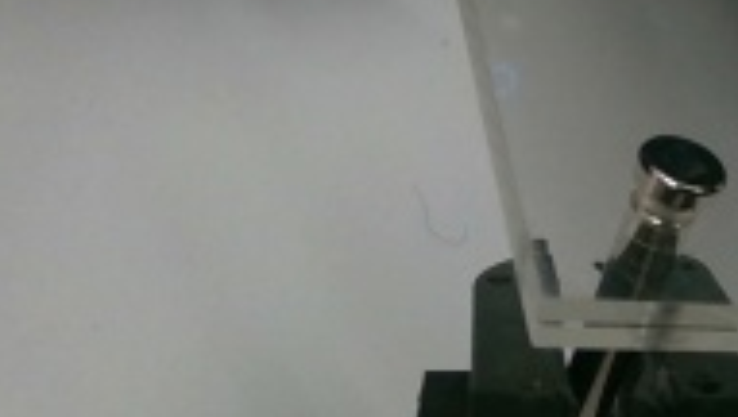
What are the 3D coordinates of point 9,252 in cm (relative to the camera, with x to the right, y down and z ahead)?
(-6.4, 0.9, 16.5)

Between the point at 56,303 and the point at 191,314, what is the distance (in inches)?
0.92

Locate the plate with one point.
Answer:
(689, 48)

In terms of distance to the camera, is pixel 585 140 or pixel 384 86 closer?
pixel 585 140

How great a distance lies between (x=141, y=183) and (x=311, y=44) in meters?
0.054

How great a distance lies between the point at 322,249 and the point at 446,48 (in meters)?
0.067

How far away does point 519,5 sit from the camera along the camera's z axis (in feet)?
0.661

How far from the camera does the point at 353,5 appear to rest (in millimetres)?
215

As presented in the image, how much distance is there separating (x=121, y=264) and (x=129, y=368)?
2.2 centimetres

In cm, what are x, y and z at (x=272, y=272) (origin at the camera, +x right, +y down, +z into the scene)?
(-1.8, 1.2, 16.4)

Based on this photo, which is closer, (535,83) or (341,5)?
(535,83)

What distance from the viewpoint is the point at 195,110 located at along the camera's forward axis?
0.190m

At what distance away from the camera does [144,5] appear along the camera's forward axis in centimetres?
21.0

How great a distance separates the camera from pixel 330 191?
178 mm

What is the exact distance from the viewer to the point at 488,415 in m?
0.074

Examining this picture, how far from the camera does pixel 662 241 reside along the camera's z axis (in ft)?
0.267

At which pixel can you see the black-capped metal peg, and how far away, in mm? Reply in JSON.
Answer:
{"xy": [674, 179], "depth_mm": 80}

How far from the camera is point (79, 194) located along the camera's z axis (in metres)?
0.174

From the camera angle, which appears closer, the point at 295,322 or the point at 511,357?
the point at 511,357
